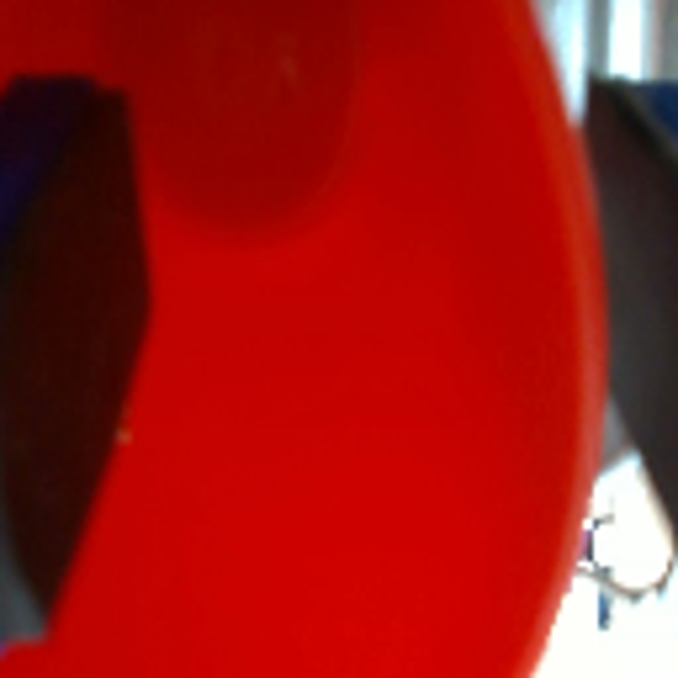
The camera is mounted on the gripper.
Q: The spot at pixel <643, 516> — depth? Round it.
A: About 11 inches.
